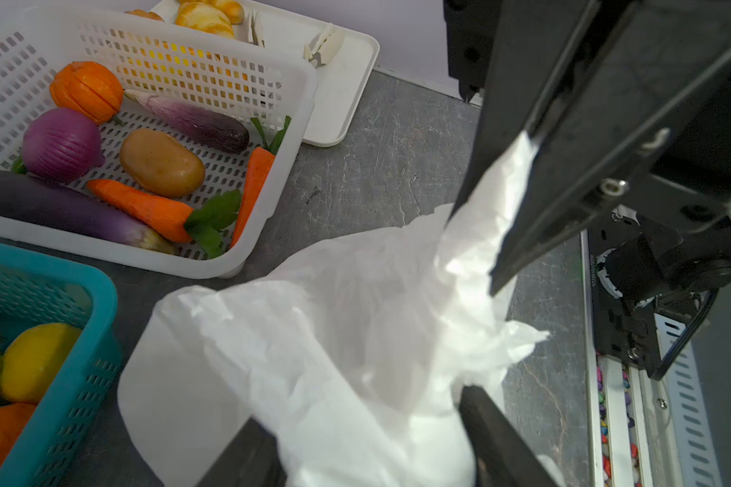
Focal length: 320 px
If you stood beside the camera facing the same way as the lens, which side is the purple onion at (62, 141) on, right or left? left
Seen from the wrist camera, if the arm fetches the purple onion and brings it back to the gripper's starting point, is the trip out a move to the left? yes
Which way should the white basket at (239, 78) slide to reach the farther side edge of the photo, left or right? right
